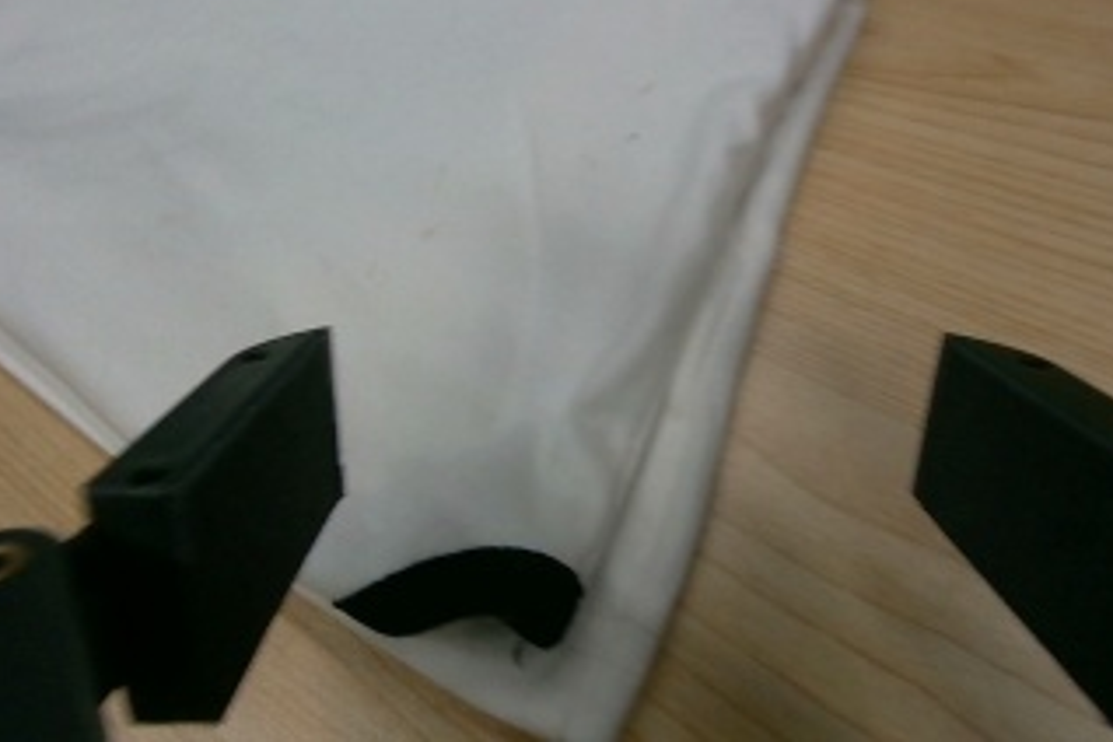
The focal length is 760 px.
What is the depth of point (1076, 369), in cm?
13.0
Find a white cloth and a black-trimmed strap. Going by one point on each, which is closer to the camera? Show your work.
White cloth: pixel (211, 127), depth ≈ 19.2 cm
Black-trimmed strap: pixel (505, 582), depth ≈ 11.2 cm
Depths: 11.2 < 19.2
Closer to the camera: black-trimmed strap
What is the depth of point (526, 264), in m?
0.155
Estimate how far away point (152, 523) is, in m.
0.063
